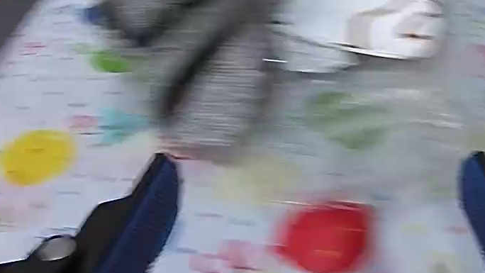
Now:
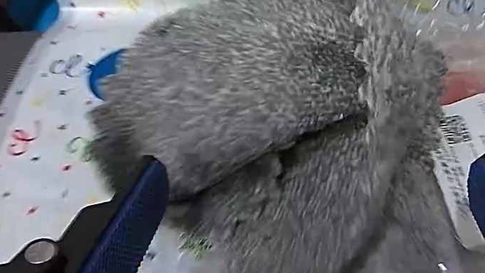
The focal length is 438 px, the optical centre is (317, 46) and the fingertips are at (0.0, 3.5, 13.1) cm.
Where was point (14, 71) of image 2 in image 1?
[24, 12]
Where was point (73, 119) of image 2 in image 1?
[69, 35]
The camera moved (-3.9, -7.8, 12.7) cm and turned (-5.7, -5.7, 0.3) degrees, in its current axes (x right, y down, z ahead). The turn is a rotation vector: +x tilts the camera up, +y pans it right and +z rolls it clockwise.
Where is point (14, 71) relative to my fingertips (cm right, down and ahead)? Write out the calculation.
Match in image 1: (24, 12)
Lens distortion: too large to triangulate
Depth by eye: about 22.8 cm
Right of the camera: about -19.1 cm
Down from the camera: about 1.6 cm
Offset = (right, down, depth) - fingertips = (-19.1, 1.6, 22.8) - (0.0, 3.5, 13.1) = (-19.1, -1.9, 9.7) cm
Between the fingers? no
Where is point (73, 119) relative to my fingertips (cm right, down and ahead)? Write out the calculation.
Match in image 1: (69, 35)
Lens distortion: too large to triangulate
Depth by eye: about 20.4 cm
Right of the camera: about -12.9 cm
Down from the camera: about 3.9 cm
Offset = (right, down, depth) - fingertips = (-12.9, 3.9, 20.4) - (0.0, 3.5, 13.1) = (-12.9, 0.4, 7.3) cm
Between the fingers? no
